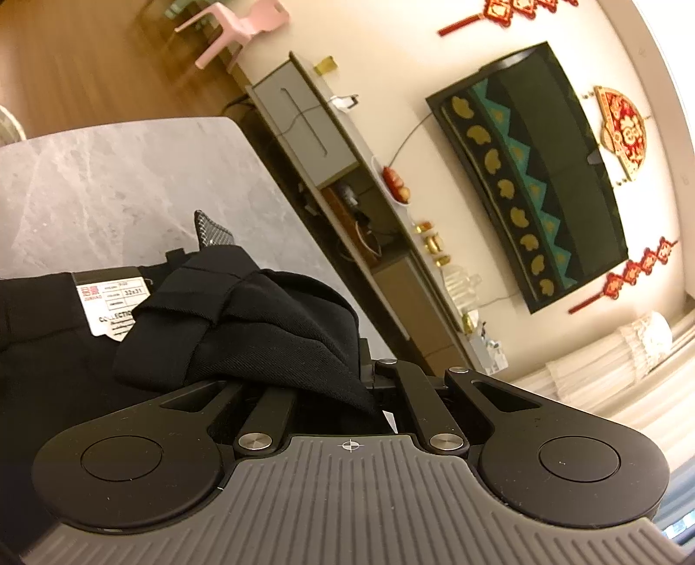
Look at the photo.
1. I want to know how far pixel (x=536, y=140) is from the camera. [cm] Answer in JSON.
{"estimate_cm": 152.8}
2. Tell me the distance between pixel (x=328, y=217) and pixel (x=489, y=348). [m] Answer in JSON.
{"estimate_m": 1.506}
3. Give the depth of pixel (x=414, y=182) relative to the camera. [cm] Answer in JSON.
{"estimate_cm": 186.9}
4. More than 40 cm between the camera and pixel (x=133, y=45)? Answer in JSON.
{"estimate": true}
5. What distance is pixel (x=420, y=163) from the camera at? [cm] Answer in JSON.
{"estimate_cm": 181.3}
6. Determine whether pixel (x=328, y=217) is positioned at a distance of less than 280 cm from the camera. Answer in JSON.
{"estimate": true}
